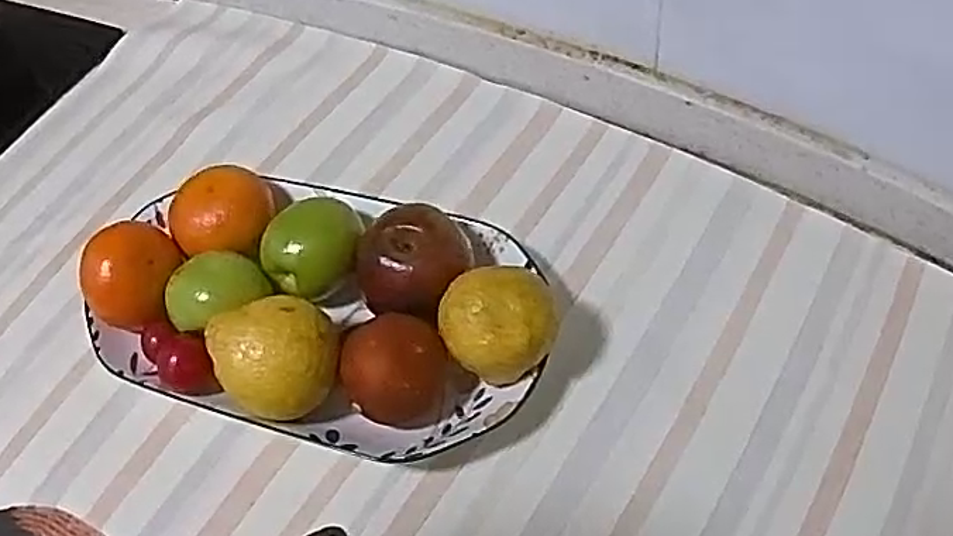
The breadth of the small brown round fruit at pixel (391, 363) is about 5.3 cm.
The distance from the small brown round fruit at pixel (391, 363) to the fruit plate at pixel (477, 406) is 5.8 cm.
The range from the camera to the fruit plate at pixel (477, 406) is 44.4 cm.
